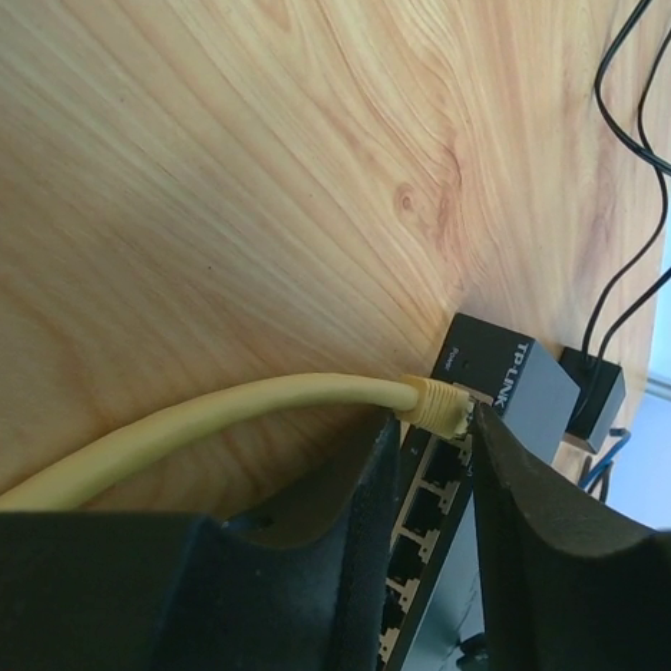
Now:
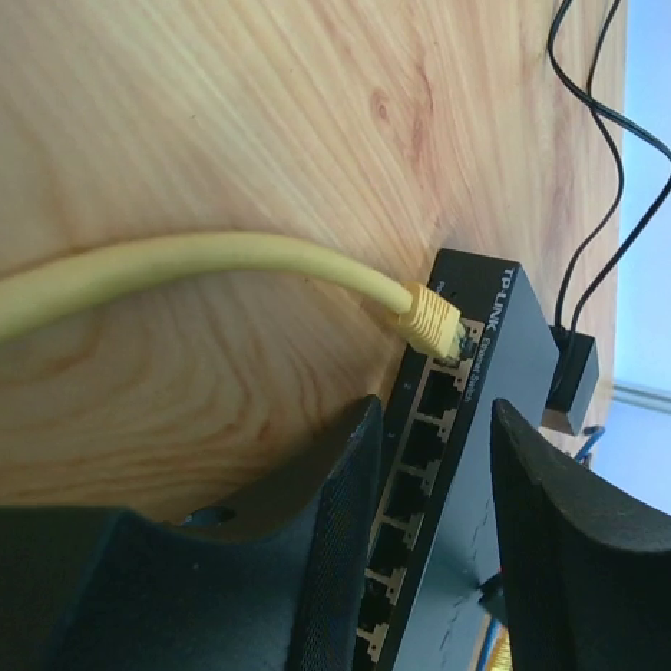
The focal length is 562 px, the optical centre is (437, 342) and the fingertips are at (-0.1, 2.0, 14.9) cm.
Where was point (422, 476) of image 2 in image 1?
[421, 543]
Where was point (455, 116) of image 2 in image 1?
[485, 182]
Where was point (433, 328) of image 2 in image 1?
[439, 416]
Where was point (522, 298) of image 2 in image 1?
[537, 364]
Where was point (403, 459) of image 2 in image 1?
[404, 522]
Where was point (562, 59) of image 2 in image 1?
[611, 91]
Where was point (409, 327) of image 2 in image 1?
[414, 421]
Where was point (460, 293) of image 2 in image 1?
[473, 361]
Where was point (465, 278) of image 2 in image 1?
[478, 347]
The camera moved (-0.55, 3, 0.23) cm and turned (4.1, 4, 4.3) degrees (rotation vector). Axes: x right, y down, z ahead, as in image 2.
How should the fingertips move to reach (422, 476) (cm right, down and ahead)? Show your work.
In image 1: (421, 543)
Lens distortion: small
Without the rotation = (421, 543) rotated by (-4.1, -4, -4.3) degrees = (398, 593)
Disparity in y = 593 − 476 = 117 px
Pixels from centre = 593 − 342 = 251 px
Depth = (focal length × move down − pixels from centre × move ahead) ÷ disparity = (562 × 3 − 251 × 0.23) ÷ 117 = (1686 − 57.73) ÷ 117 = 1628.27 ÷ 117 = 13.9 cm
Right of the camera = (x − centre x) × depth ÷ focal length = (422 − 437) × 13.9 ÷ 562 = -0.4 cm
Down from the camera = (y − centre y) × depth ÷ focal length = (476 − 342) × 13.9 ÷ 562 = 3.3 cm
From the fingertips = (right, down, depth) − fingertips = (-0.4, 3.3, 13.9) − (-0.1, 2.0, 14.9) = (-0.3, 1.3, -1.0) cm
Would closing now pinch that exact spot? yes
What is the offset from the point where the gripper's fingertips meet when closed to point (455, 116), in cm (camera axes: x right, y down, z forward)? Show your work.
In image 1: (485, 182)
Lens distortion: small
Without the rotation = (485, 182) rotated by (-4.1, -4, -4.3) degrees = (435, 223)
Disparity in y = 223 − 116 = 107 px
Pixels from centre = 223 − 342 = -119 px
Depth = (focal length × move down − pixels from centre × move ahead) ÷ disparity = (562 × 3 − (-119) × 0.23) ÷ 107 = (1686 − (-27.37)) ÷ 107 = 1713.37 ÷ 107 = 16.0 cm
Right of the camera = (x − centre x) × depth ÷ focal length = (455 − 437) × 16.0 ÷ 562 = 0.5 cm
Down from the camera = (y − centre y) × depth ÷ focal length = (116 − 342) × 16.0 ÷ 562 = -6.4 cm
From the fingertips = (right, down, depth) − fingertips = (0.5, -6.4, 16.0) − (-0.1, 2.0, 14.9) = (0.6, -8.4, 1.1) cm
Would closing now pinch that exact spot? no
